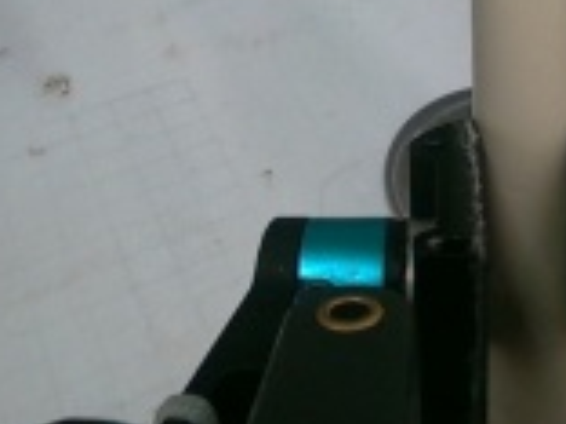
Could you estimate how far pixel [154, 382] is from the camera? 39.5 cm.
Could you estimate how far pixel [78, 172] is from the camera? 48.1 cm.
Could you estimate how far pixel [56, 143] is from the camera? 49.7 cm.
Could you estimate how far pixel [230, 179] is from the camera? 46.6 cm.
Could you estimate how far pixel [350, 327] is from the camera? 6.7 cm.
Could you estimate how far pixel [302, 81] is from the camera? 50.8 cm.
